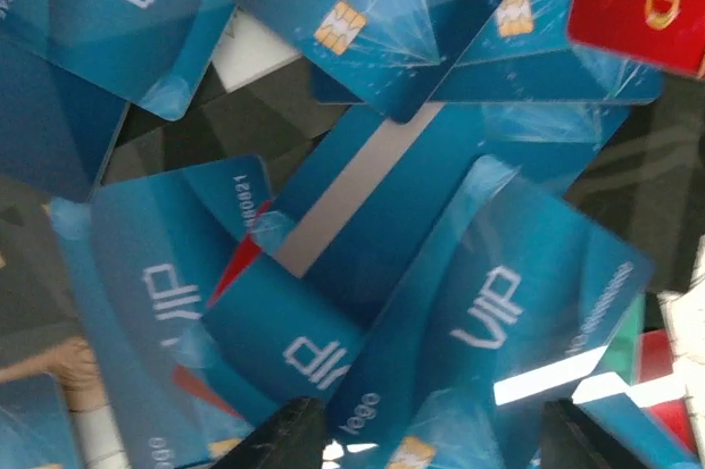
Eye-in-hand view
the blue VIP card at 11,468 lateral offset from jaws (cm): 11 left
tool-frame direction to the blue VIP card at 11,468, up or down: down
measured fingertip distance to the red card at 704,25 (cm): 11
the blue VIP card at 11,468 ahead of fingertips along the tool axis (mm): 16
